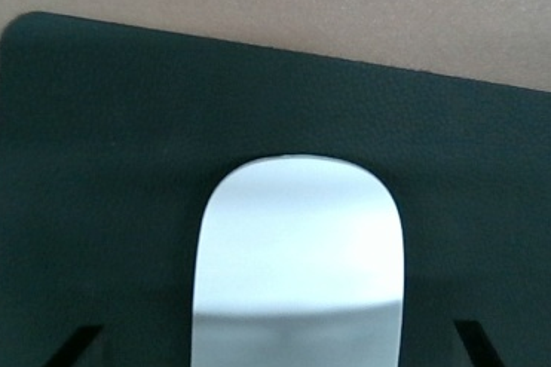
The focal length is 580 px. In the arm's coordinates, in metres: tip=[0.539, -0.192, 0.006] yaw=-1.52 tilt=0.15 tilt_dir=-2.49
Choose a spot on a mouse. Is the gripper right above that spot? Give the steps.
Mouse: at (299, 309)
Where the gripper would land: (283, 326)
Gap right in the image ≈ 0.005 m
Gap up in the image ≈ 0.005 m
Image right, in the arm's axes = (cos(yaw), sin(yaw)) = (cos(-1.52), sin(-1.52)) = (0.051, -0.999)
Image up, in the arm's axes = (-sin(yaw), cos(yaw)) = (0.999, 0.051)
Move = gap right × image right + gap up × image up = 0.005 × (0.051, -0.999) + 0.005 × (0.999, 0.051) = (0.005, -0.005) m
Goal = tip + move = (0.539, -0.192) + (0.005, -0.005) = (0.544, -0.197) m
Distance to move = √(0.005² + (-0.005)²) = 0.007 m
Lined up (within 0.02 m)? 0.007 < 0.02, so yes
